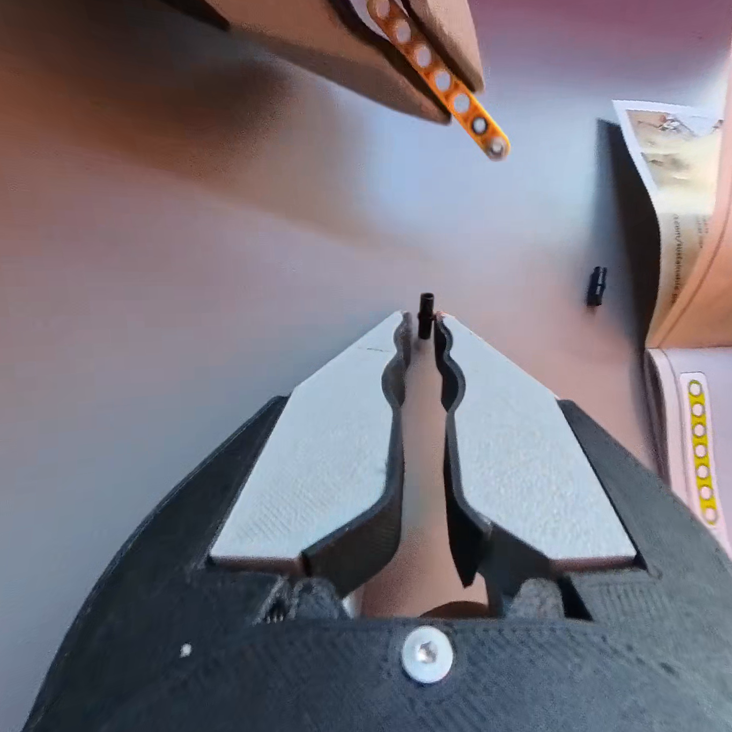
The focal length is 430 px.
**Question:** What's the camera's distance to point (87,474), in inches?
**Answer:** 5.4

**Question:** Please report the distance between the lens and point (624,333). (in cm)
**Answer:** 16.5

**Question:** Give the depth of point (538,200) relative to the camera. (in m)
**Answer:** 0.171

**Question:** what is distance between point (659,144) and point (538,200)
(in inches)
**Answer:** 2.4

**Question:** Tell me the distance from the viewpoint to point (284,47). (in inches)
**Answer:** 4.7

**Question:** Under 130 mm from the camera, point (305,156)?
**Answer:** Nope

